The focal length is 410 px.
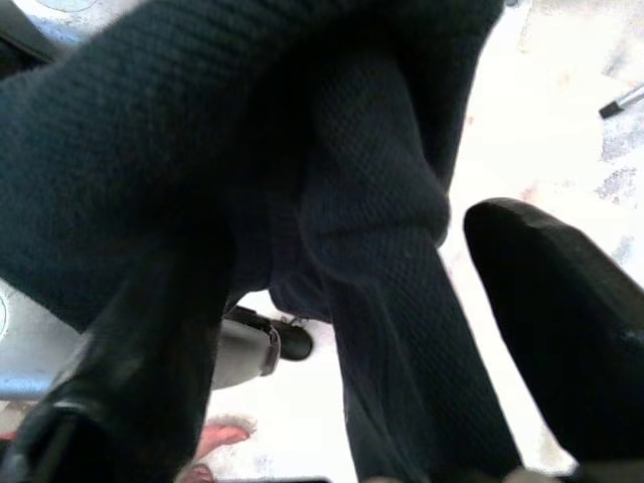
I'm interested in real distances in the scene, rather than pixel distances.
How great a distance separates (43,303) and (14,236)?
0.075ft

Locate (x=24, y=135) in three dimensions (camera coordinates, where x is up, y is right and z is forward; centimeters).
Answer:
(1.4, -4.1, 5.6)

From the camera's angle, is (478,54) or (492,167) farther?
(492,167)

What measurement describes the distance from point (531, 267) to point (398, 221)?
31mm

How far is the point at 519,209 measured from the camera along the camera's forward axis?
0.08 m

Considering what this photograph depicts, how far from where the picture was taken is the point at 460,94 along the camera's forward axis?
67mm

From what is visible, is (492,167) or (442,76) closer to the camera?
(442,76)

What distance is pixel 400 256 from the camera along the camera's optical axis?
0.06 metres

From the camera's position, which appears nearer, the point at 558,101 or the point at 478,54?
the point at 478,54

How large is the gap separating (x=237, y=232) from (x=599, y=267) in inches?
2.85

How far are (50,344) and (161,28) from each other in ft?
0.72

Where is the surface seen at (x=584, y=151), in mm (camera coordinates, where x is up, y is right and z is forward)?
(154, 479, 735)

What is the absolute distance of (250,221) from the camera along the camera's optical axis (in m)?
0.10

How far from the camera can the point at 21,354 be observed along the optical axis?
0.681 feet

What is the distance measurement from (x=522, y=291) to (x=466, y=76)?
0.134 ft

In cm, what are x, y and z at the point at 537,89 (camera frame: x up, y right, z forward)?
(28.5, 42.0, 78.2)

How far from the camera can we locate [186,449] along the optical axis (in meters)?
0.06

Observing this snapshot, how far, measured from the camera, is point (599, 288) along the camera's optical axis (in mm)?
61

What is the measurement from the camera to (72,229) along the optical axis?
0.217 ft

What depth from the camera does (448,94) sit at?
67 millimetres
